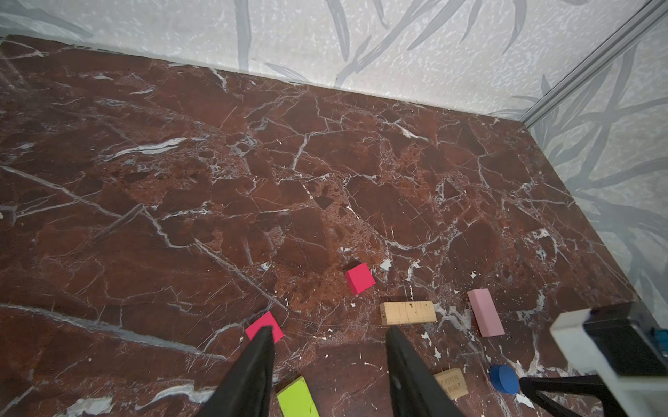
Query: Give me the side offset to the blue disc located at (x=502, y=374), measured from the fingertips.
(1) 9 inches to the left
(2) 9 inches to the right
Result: 2
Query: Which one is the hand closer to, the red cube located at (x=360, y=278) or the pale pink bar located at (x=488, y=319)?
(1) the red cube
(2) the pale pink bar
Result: 1
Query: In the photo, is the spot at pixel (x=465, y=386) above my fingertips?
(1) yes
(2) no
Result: 2
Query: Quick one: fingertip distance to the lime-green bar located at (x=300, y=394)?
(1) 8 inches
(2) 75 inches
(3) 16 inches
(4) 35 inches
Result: 1
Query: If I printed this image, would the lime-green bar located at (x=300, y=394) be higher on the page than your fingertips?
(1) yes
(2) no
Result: 2
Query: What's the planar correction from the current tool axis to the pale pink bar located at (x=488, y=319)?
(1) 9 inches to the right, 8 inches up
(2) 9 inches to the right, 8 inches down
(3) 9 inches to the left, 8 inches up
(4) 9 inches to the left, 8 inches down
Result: 2
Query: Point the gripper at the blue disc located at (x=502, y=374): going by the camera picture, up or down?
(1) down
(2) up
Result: 1
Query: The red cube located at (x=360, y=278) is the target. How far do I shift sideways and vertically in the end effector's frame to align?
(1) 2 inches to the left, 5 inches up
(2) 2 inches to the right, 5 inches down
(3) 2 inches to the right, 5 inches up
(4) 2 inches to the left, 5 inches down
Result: 2
